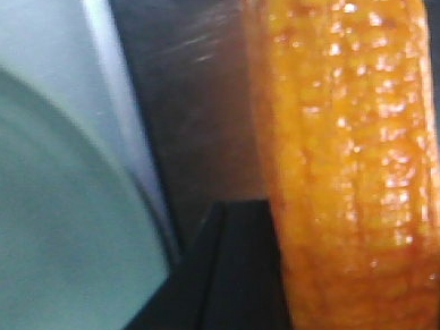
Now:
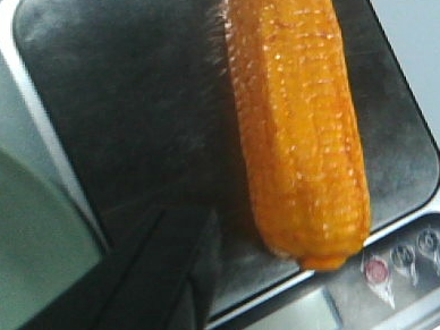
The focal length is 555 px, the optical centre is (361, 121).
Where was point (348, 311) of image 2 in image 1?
out of view
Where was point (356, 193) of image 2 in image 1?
out of view
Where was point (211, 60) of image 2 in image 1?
hidden
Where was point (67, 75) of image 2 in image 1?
[160, 25]
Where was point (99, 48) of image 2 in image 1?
out of view
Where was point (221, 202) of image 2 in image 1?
hidden
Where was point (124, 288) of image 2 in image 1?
on the gripper
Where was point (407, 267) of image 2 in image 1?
out of view
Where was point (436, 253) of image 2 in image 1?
out of view
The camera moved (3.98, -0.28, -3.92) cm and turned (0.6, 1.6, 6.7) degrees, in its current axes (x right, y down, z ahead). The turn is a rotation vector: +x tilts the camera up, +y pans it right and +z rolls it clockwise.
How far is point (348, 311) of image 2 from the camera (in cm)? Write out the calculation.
Same point in image 1: out of view, so can't triangulate
Depth ≈ 23.6 cm
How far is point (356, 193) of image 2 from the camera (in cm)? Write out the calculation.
Same point in image 1: out of view, so can't triangulate
Depth ≈ 19.4 cm
